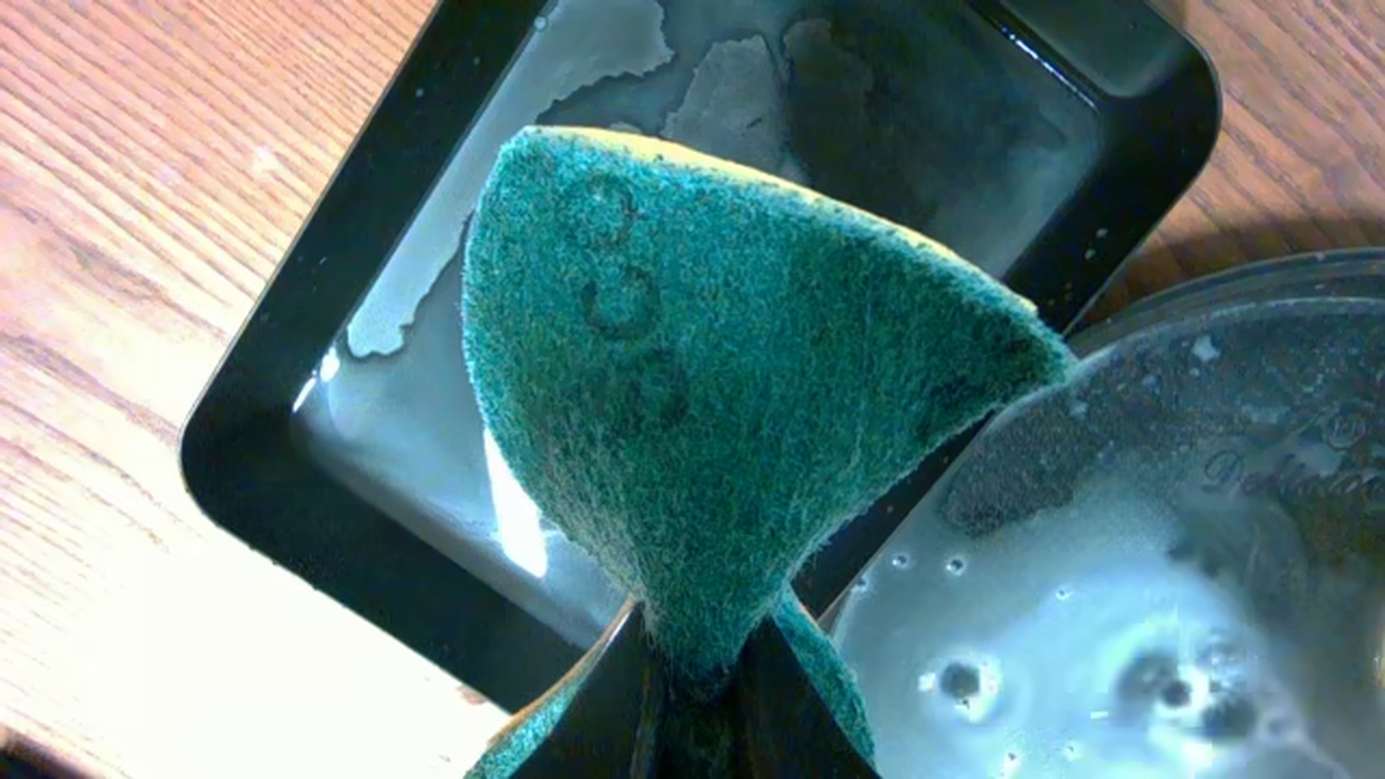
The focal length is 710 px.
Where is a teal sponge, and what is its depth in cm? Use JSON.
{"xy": [739, 345], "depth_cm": 6.8}
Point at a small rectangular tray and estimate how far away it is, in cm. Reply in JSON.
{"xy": [1003, 120], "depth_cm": 22.1}
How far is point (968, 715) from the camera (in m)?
0.259
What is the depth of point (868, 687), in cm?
25.7
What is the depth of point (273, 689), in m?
0.265
